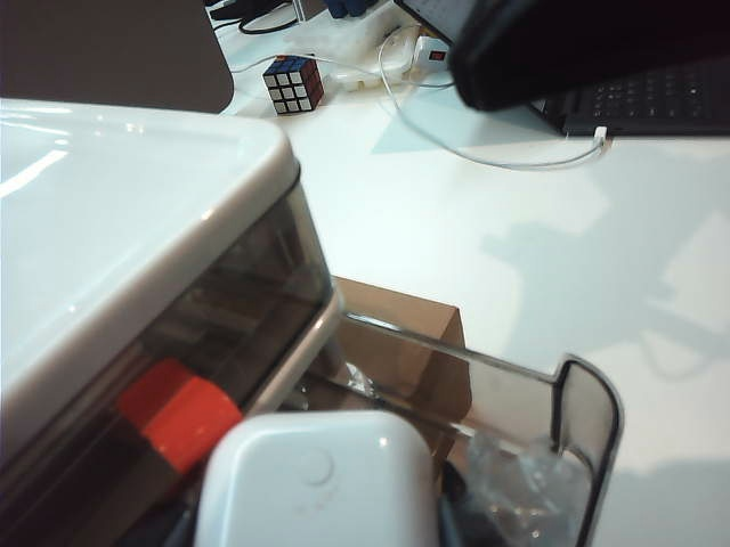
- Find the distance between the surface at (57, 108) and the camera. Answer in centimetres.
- ~16.0 cm
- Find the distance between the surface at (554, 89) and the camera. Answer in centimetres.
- ~9.0 cm
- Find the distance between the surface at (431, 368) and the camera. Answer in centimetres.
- ~25.7 cm
